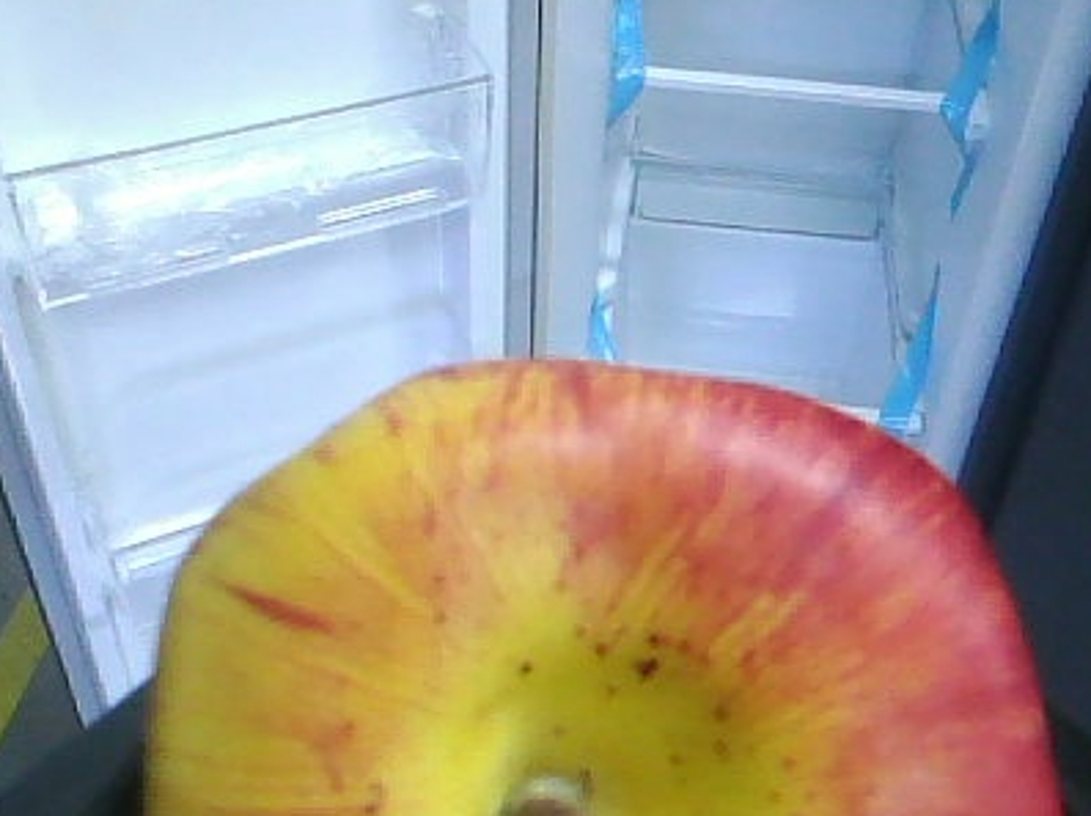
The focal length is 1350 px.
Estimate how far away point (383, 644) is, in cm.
9.1
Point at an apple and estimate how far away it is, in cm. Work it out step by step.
Position in the image: (603, 778)
Endpoints: (149, 744), (1048, 744)
Apparent size = 1048 - 149 = 899 px
Real size: about 6.1 cm
Distance from the camera = focal length * real size / apparent size = 1350 * 6.1 / 899 = 9.2 cm
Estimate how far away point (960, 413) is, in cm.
112.7
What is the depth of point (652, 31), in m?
1.38
